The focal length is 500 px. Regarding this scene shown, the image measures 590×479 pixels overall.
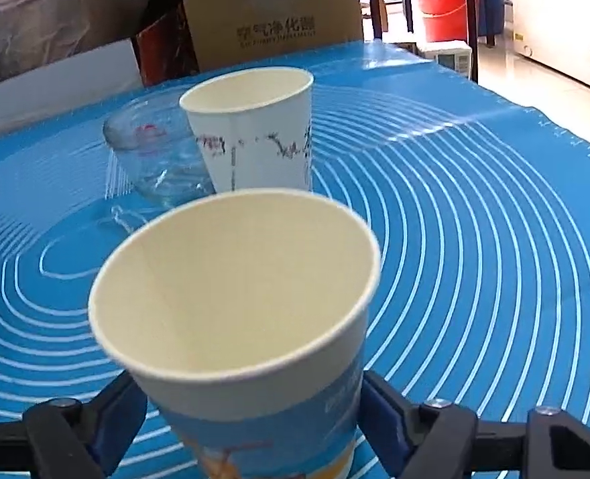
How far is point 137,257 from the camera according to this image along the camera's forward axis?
0.125 meters

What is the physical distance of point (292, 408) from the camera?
9.9 centimetres

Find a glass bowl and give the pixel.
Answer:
(151,149)

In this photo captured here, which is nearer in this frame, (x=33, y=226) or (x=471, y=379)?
(x=471, y=379)

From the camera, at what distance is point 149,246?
12.8 centimetres

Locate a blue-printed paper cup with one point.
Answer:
(245,333)

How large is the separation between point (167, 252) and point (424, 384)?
11.0 cm

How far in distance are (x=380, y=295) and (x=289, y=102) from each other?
10.0cm

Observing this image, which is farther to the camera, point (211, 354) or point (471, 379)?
point (471, 379)

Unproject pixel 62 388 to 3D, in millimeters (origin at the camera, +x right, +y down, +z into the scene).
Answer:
(-104, 67, 200)

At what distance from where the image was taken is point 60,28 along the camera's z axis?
549 mm

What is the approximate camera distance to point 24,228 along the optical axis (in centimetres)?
33.1

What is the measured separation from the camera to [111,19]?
59.5 centimetres

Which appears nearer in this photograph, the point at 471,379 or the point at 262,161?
the point at 471,379

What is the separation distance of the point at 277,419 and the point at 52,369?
0.523 feet

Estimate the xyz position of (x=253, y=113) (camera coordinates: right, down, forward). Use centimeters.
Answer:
(-1.9, -5.9, 22.9)

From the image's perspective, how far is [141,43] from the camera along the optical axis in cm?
55.9

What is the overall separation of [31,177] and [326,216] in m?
0.378

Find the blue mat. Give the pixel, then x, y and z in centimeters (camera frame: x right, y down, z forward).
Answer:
(486, 238), at (10.0, -0.1, 24.8)

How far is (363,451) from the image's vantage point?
0.159 meters
